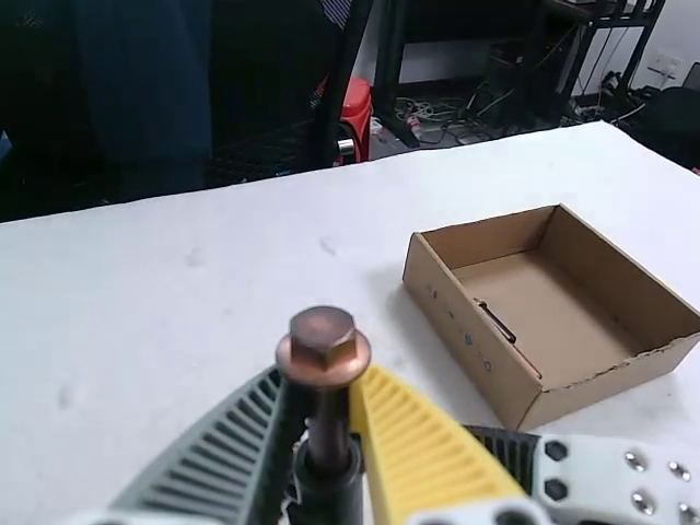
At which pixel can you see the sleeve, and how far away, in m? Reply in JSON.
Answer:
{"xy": [329, 481], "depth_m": 0.129}

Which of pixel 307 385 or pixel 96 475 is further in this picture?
pixel 96 475

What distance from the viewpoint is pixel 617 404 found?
1.148 feet

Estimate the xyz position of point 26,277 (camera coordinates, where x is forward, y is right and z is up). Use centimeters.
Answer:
(39.2, -25.8, -0.9)

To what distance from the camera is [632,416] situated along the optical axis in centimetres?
34.1

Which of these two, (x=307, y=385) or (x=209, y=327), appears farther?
(x=209, y=327)

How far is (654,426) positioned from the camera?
336mm

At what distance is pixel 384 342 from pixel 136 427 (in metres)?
0.173

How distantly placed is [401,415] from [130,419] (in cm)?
26.1

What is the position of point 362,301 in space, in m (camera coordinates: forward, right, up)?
(0.396, 0.008, -0.028)

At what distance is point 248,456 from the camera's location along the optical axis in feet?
0.291

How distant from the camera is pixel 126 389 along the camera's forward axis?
31.9 centimetres

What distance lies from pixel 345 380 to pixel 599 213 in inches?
20.76

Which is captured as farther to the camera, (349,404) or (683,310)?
(683,310)

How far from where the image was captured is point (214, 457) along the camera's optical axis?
88 millimetres

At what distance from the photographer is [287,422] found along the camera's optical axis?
3.90 inches

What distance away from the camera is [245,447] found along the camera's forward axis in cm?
9.0
